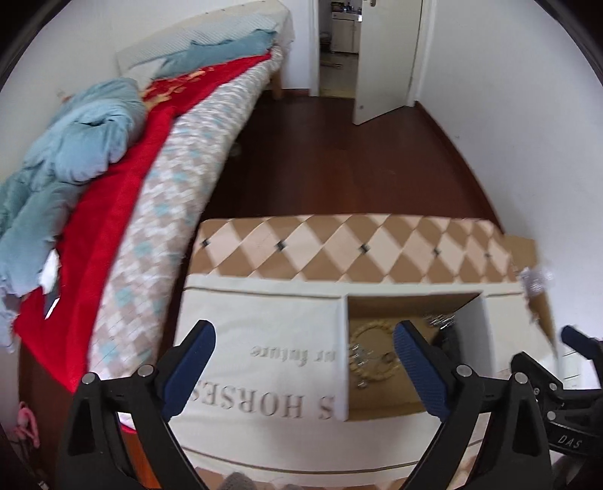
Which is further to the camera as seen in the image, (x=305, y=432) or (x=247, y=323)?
(x=247, y=323)

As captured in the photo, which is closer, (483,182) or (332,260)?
(332,260)

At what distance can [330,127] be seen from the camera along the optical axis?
52.81 inches

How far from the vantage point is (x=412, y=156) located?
3.876ft

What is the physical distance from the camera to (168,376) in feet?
0.208

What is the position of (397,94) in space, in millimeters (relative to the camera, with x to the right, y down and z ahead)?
(758, -1299, 1420)

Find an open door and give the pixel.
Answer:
[384,57]

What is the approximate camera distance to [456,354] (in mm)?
196

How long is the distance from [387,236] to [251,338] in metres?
0.244

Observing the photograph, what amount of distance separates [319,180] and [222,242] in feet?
2.683

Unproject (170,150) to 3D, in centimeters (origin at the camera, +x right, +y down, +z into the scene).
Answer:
(-31.7, -25.2, 44.5)

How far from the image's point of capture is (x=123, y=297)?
27.4 centimetres

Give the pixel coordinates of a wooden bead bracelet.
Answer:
(372,352)

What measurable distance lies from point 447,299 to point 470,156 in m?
1.301

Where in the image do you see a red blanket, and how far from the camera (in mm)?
(112, 226), 306 mm

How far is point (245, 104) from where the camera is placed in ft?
2.274

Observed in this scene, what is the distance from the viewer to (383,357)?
0.247m

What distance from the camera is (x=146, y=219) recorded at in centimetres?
35.0

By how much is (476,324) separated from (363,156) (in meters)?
1.147

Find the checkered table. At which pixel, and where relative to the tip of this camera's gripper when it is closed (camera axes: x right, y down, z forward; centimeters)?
[339, 245], offset (5.3, -5.0, 20.1)
